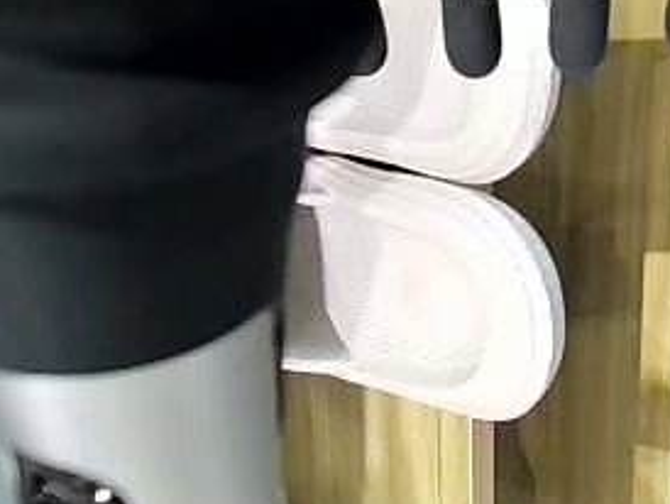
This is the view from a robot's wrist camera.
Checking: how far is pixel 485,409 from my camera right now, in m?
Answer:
0.303 meters
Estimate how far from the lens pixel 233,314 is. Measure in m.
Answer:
0.073 meters
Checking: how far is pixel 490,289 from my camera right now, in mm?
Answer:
290 millimeters
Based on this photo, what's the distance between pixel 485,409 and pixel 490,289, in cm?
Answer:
5.0 centimeters
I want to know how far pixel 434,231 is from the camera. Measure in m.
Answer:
0.309 meters
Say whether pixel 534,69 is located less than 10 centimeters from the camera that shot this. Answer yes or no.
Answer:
no
